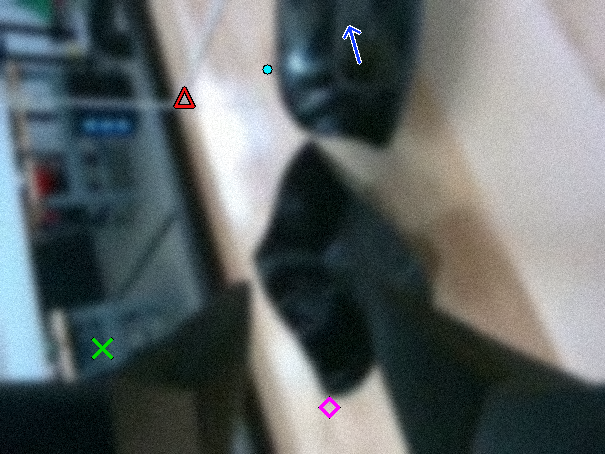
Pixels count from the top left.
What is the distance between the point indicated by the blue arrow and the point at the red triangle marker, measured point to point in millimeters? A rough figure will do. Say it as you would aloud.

two hundred thirty-six millimetres

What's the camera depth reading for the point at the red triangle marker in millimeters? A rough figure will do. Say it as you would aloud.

three hundred fifty-eight millimetres

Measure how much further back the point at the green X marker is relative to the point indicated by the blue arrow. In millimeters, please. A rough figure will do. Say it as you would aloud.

two thousand four hundred thirty-five millimetres

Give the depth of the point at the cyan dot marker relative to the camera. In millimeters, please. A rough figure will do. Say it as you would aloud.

two hundred forty-eight millimetres

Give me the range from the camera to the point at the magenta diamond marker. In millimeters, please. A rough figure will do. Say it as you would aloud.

two hundred forty-two millimetres

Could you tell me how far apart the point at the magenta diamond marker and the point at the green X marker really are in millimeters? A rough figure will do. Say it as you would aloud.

two thousand seven hundred ninety-five millimetres

